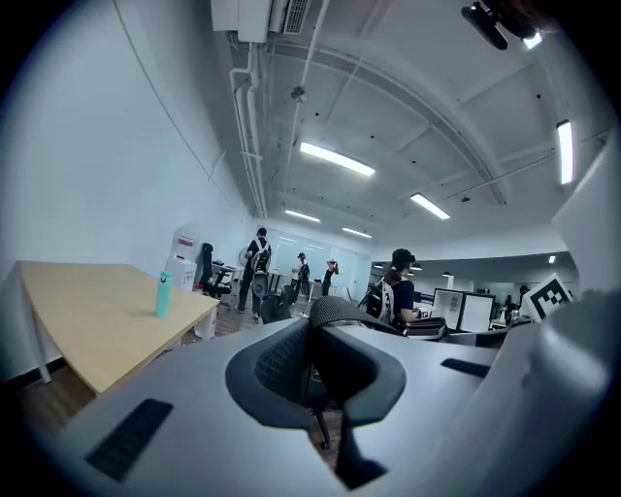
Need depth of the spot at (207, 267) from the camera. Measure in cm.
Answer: about 267.7 centimetres
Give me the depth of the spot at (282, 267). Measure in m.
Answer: about 5.728 metres
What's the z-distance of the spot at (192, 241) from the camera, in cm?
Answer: about 183.6 centimetres
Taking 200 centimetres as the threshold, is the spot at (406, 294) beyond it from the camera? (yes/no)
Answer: no
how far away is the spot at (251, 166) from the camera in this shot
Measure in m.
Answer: about 2.956 metres
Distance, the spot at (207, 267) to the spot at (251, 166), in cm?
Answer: about 241.9 centimetres
